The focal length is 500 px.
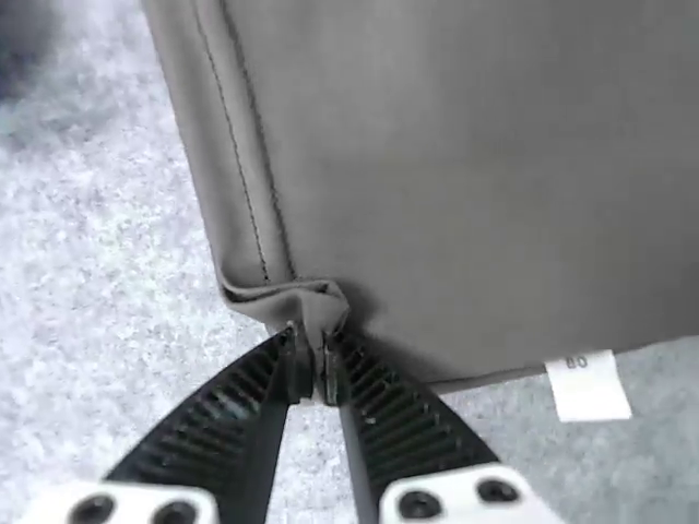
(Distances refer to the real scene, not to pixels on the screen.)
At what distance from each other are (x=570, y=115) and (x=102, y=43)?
115mm

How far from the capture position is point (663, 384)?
13.5cm

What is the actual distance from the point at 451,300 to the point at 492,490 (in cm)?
5.5

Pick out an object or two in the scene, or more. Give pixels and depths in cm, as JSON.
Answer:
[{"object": "white label", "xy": [588, 384], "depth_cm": 13.7}]

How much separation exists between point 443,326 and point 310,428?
51 millimetres

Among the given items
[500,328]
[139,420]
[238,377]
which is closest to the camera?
[238,377]

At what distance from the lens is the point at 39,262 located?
0.461 ft

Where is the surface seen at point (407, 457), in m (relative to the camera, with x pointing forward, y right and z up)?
(0.084, 0.012, -0.034)

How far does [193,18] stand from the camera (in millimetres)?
115

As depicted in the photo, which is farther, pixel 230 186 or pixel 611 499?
pixel 611 499

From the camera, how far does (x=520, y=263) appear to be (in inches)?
4.82

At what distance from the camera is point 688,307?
12.2 cm

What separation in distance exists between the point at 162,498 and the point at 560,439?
4.45 inches

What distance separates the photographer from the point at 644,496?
14.3 centimetres

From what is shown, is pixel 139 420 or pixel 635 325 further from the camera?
pixel 139 420

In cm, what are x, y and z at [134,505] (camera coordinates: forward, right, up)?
(7.1, -2.9, -3.5)

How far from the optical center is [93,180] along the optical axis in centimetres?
13.4

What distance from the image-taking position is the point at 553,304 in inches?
4.89
